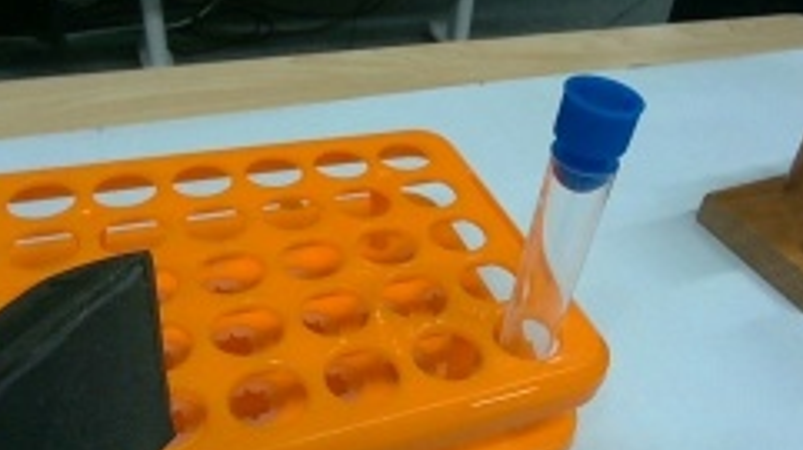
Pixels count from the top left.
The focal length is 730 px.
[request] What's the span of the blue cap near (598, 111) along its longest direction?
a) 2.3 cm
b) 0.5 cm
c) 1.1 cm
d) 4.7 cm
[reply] a) 2.3 cm
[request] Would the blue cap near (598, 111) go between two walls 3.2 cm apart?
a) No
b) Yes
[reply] b) Yes
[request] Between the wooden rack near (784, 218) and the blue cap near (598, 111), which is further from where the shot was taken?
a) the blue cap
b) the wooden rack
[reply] b) the wooden rack
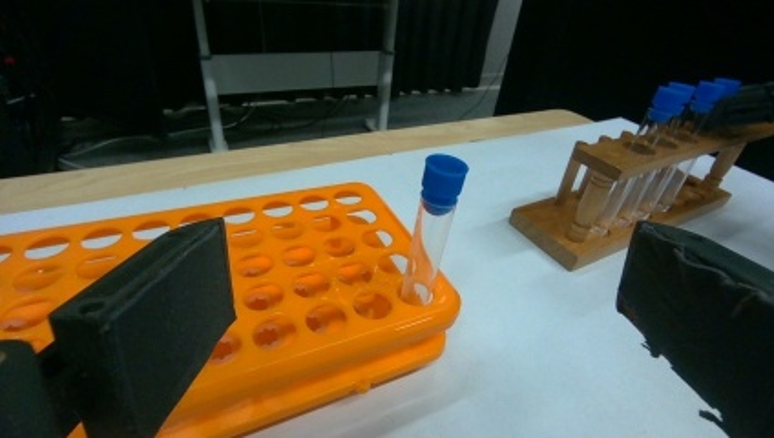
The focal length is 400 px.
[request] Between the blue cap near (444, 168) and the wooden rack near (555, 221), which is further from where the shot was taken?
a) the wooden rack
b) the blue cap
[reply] a) the wooden rack
